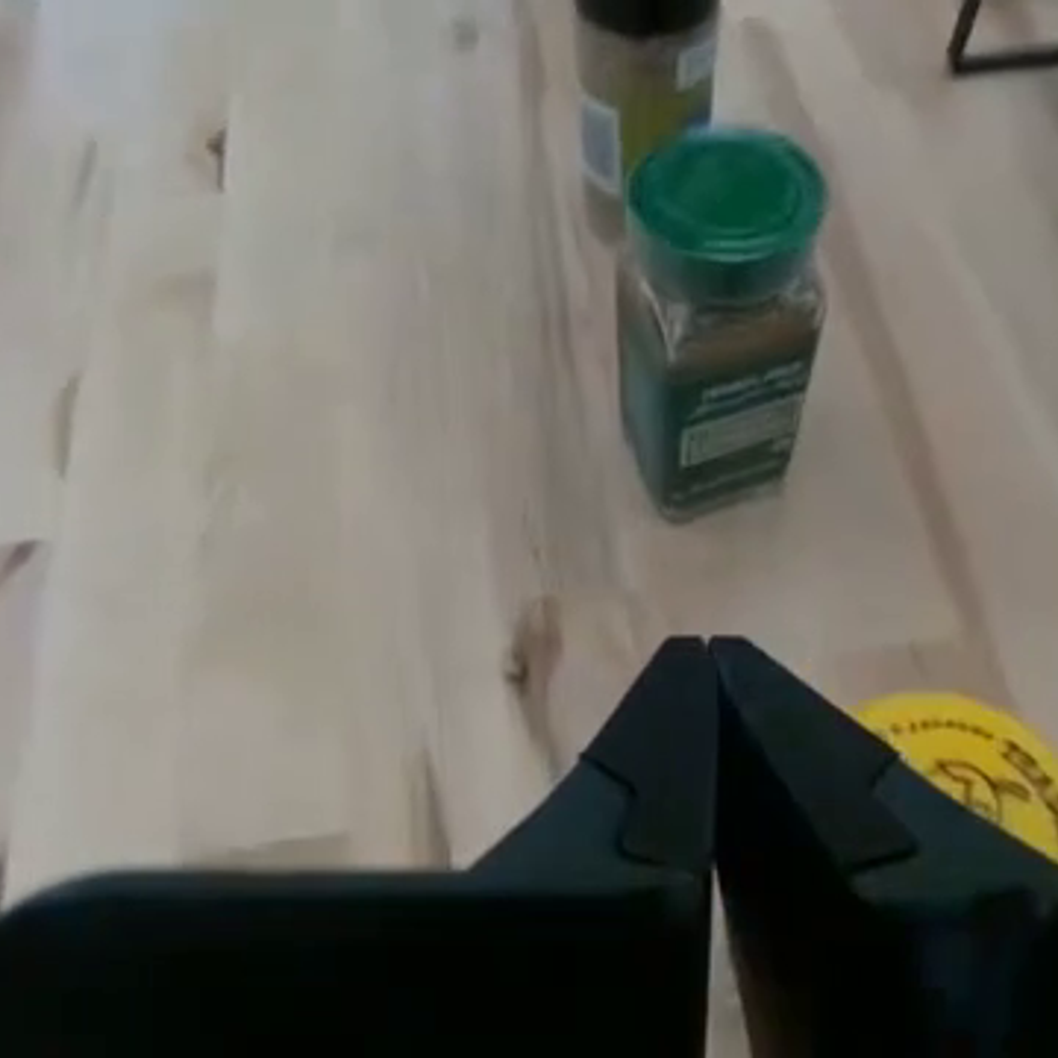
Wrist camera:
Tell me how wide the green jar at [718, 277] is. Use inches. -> I'd say 2.0 in.
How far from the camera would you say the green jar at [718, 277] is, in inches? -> 8.2 in from the camera.
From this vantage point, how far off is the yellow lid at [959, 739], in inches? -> About 5.9 in.
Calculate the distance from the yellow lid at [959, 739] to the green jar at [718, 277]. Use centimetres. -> Just about 11.1 cm.
